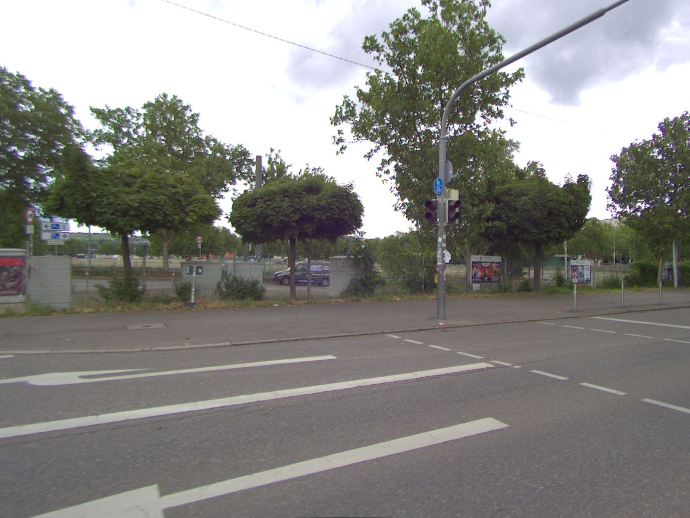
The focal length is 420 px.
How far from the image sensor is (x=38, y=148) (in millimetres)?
30008

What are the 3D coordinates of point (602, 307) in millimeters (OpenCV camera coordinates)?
(8562, 1557, 14069)

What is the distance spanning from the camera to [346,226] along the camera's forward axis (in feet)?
44.8

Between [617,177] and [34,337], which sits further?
[617,177]

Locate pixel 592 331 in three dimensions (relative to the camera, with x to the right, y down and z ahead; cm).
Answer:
(550, 154, 939)

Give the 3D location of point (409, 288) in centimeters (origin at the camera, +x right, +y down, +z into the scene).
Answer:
(250, 111, 1642)

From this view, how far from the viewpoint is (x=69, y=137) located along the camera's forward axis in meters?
10.2

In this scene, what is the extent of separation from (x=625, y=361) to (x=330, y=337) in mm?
4876

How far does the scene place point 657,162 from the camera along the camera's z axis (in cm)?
2287

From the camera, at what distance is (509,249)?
153 ft

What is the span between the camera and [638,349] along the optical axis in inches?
291

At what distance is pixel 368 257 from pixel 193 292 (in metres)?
6.14

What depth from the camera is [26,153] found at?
3027 centimetres

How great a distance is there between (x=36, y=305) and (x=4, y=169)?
28910 mm

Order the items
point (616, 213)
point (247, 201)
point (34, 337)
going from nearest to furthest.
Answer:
point (34, 337) → point (247, 201) → point (616, 213)

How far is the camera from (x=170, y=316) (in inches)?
370

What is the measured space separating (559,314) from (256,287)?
9092 millimetres

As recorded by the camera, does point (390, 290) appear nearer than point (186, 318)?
No

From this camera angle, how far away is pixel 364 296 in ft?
45.7

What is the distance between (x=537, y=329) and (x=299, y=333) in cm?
545

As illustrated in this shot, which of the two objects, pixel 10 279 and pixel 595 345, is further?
pixel 10 279

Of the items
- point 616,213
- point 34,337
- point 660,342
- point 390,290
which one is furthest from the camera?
point 616,213

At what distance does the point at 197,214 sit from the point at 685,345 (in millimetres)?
11131
